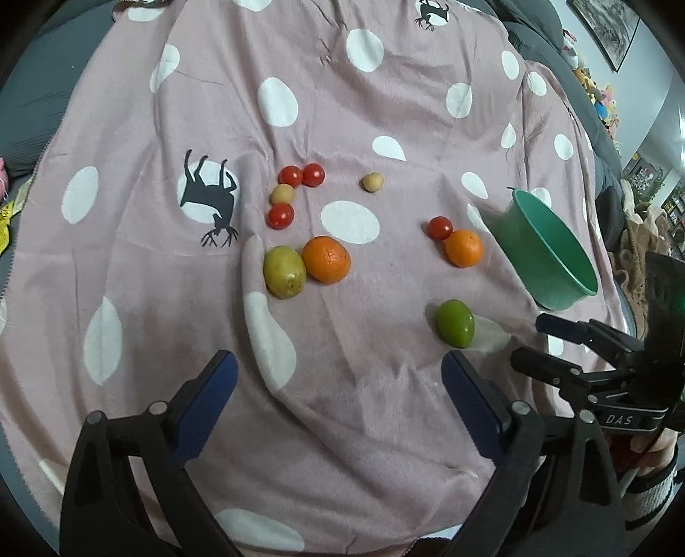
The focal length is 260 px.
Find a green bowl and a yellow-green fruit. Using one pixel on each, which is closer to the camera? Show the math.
Green bowl: at (552, 265), depth ~ 24.1 cm
Yellow-green fruit: at (284, 268), depth ~ 19.4 cm
Depths: 19.4 < 24.1
Closer: yellow-green fruit
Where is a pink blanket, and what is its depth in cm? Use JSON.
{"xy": [338, 445], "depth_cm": 12.4}
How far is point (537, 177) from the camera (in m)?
0.460
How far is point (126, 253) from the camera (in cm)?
16.4
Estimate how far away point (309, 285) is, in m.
0.223
